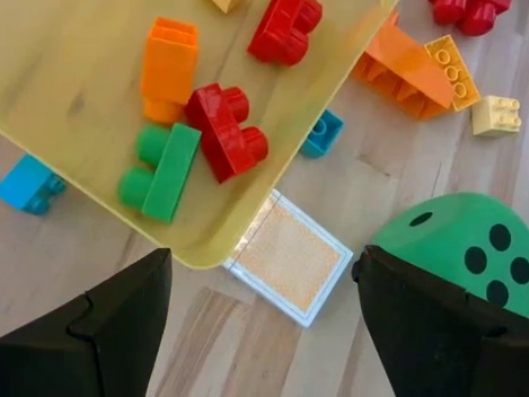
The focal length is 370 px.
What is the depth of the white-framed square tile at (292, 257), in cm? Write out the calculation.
Actual size ≈ 6.5 cm
Endpoints: (263, 296), (317, 224)
Size in the image = √((317 - 263)² + (296 - 224)²) = 90 px
Distance = focal length · actual size / size in the image = 370 · 6.5 / 90 = 26.7 cm
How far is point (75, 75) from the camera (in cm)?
26.0
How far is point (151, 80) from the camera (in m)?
0.23
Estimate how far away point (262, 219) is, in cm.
26.0
